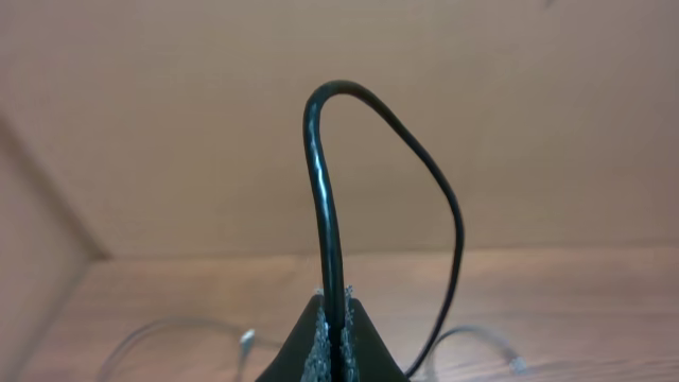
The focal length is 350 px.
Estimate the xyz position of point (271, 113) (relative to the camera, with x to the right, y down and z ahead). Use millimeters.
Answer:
(-117, -133, 580)

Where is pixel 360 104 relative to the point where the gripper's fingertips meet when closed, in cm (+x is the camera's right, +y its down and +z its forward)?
(3.3, -17.7, 47.3)

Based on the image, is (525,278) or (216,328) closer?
(216,328)

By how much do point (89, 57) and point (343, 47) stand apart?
0.387m

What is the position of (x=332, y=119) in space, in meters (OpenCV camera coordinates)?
(-0.014, -0.123, 0.587)

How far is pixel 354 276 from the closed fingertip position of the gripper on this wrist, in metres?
0.686

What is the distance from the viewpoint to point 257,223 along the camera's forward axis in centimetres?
75.3

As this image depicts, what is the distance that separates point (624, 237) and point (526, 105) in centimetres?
46.9

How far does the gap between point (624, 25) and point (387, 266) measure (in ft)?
1.905

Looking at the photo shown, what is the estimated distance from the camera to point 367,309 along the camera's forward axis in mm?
703

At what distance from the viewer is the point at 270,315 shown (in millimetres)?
705

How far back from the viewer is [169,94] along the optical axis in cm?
55.8

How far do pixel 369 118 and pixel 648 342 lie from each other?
2.131 ft

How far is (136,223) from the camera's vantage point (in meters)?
0.757

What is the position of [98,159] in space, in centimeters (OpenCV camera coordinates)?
(-45.8, -6.1, 64.5)

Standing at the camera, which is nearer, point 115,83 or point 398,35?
point 398,35

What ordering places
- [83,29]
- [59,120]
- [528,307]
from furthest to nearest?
1. [528,307]
2. [59,120]
3. [83,29]

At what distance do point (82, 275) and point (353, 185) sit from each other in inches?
26.69

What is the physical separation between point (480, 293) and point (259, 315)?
0.459 metres

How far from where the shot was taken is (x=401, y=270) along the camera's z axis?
2.522 ft

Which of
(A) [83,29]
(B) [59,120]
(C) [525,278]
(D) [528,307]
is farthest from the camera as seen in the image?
(C) [525,278]

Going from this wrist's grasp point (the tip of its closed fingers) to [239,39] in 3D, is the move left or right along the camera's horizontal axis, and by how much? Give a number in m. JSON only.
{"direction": "left", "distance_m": 0.148}

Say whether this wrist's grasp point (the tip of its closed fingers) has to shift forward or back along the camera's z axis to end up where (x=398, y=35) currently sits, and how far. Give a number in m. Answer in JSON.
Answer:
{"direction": "forward", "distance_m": 0.401}

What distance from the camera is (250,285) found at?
759 mm

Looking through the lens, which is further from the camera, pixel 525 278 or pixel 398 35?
pixel 525 278

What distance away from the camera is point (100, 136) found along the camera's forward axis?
24.08 inches

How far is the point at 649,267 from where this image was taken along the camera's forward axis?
2.415ft
